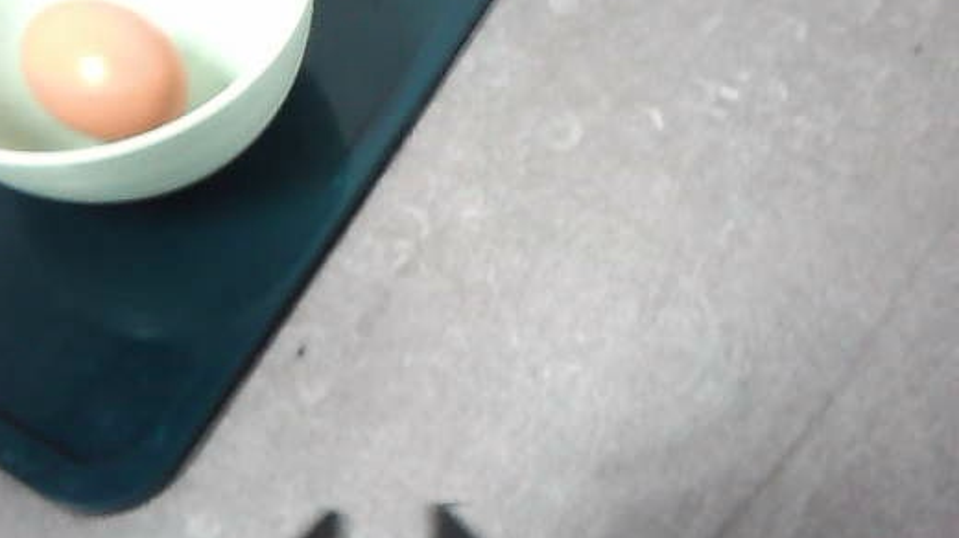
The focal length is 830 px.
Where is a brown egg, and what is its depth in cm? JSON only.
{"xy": [104, 70], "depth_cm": 24.7}
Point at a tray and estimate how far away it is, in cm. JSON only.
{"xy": [76, 341], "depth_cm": 25.9}
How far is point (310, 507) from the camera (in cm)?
24.0
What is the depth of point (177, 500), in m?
0.242
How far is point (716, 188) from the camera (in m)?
0.274
